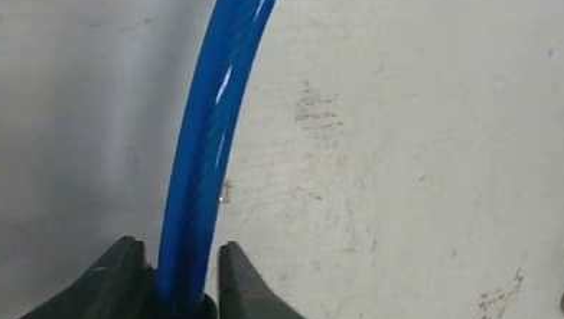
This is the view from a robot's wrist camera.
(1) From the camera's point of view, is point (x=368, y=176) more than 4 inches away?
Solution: yes
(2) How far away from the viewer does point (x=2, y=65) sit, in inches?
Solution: 5.2 inches
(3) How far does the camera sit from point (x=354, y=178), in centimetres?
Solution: 20.3 centimetres
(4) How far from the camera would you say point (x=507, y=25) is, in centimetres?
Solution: 22.5 centimetres
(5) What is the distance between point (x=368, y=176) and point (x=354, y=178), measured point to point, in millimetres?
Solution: 6 millimetres
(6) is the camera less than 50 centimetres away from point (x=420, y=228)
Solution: yes
